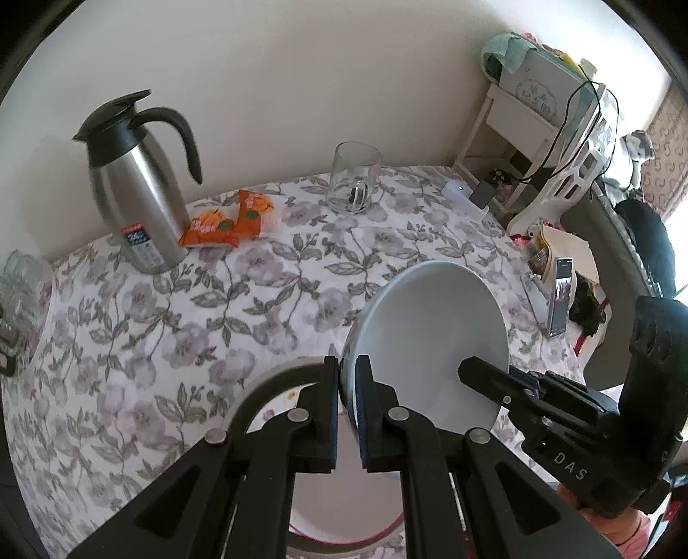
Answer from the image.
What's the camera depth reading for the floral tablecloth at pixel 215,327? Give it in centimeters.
I'd estimate 33 centimeters.

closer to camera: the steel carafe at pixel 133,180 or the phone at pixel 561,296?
Should be the steel carafe.

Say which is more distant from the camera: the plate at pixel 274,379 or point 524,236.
I think point 524,236.

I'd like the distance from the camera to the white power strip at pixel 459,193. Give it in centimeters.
Approximately 53 centimeters.

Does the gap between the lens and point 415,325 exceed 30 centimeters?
No.

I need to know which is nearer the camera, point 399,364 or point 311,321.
Point 399,364 sits closer.

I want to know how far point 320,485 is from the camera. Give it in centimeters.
Somewhere near 24 centimeters.

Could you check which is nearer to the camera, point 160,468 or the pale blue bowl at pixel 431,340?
That's the pale blue bowl at pixel 431,340.

